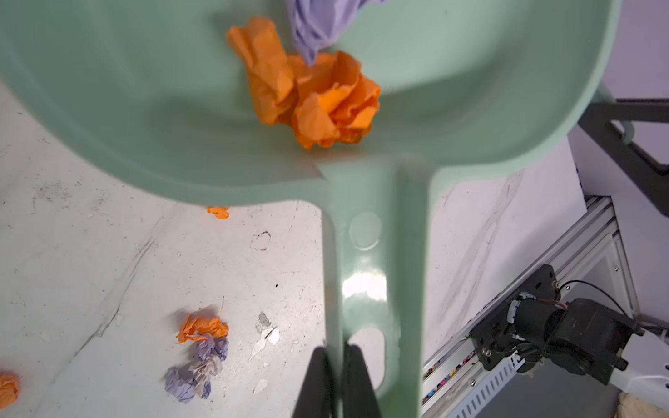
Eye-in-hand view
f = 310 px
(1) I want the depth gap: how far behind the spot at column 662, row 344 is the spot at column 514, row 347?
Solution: About 12.1 cm.
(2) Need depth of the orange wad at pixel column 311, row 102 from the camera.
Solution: Somewhere near 8.6 cm.
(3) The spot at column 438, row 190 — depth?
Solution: About 7.7 cm from the camera.
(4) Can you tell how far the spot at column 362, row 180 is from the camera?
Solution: The spot at column 362, row 180 sits about 7.9 cm away.
